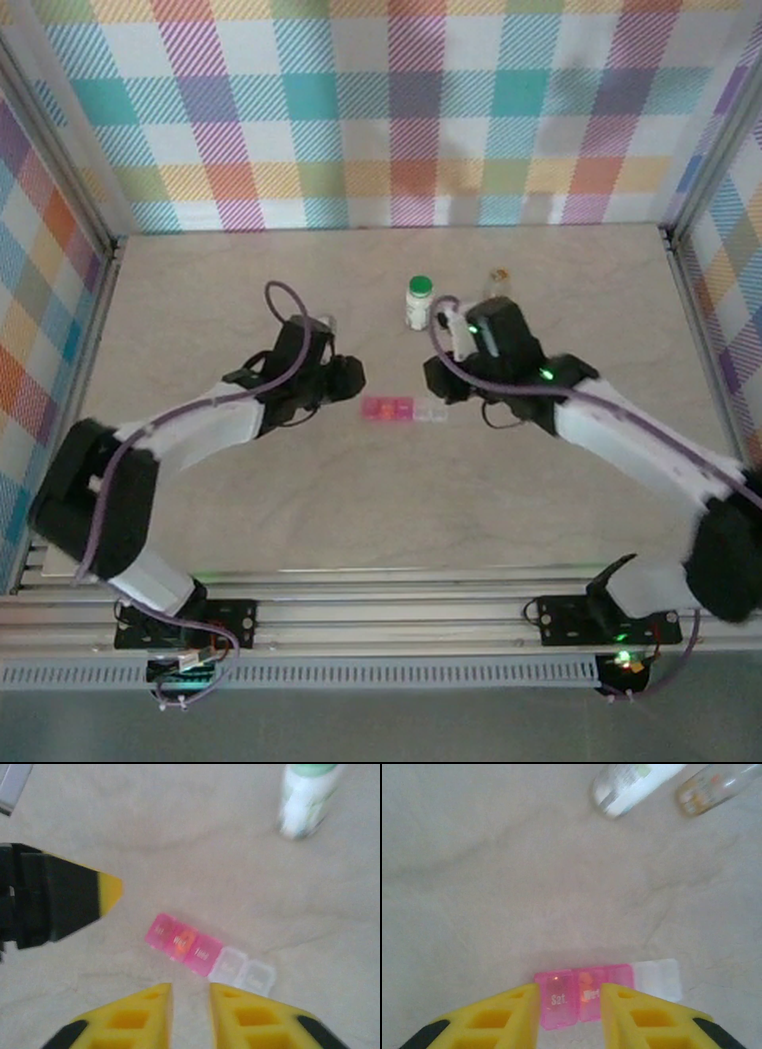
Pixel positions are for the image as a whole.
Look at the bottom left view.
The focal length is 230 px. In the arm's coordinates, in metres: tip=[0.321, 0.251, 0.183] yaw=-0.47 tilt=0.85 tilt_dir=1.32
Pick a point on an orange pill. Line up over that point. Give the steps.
Orange pill: at (187, 938)
Spot straight below the gripper: (229, 995)
Gap right in the image ≈ -0.039 m
Gap up in the image ≈ 0.060 m
Image right, in the arm's axes = (cos(yaw), sin(yaw)) = (cos(-0.47), sin(-0.47)) = (0.892, -0.453)
Image up, in the arm's axes = (-sin(yaw), cos(yaw)) = (0.453, 0.892)
Move = gap right × image right + gap up × image up = -0.039 × (0.892, -0.453) + 0.060 × (0.453, 0.892) = (-0.008, 0.071) m
Goal = tip + move = (0.321, 0.251) + (-0.008, 0.071) = (0.313, 0.322) m
Distance to move = √((-0.008)² + 0.071²) = 0.071 m
Lined up before moving (within 0.02 m)? 0.071 ≥ 0.02, so no
